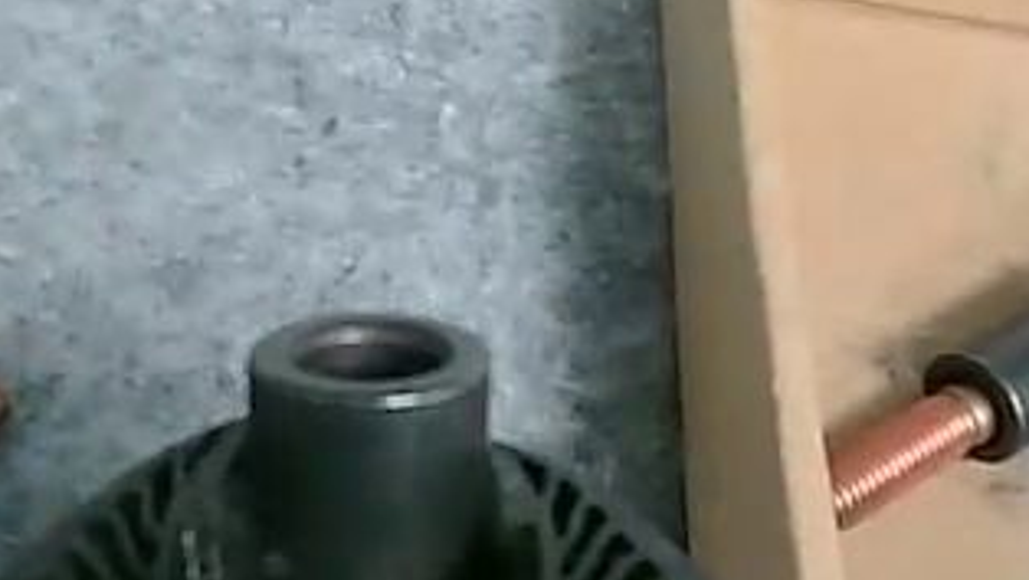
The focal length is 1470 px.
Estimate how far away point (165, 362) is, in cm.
20.8
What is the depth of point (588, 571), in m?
0.107
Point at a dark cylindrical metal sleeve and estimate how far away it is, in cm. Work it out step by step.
Position in the image: (365, 466)
Opposite edges: (260, 565), (480, 565)
Apparent size = 480 − 260 = 220 px
Actual size ≈ 1.7 cm
Distance = focal length × actual size ÷ apparent size = 1470 × 1.7 ÷ 220 = 11.4 cm
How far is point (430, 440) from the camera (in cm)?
11.1
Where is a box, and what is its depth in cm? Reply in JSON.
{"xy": [971, 57], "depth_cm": 27.7}
